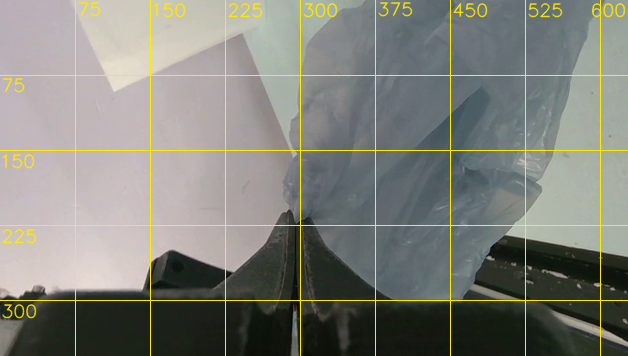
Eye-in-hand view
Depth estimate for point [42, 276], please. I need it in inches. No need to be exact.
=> 27 inches
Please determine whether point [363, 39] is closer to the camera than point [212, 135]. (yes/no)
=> yes
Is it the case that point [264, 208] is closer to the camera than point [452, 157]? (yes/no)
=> no
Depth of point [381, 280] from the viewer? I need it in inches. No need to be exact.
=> 7 inches
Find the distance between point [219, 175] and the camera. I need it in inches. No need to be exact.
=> 33 inches
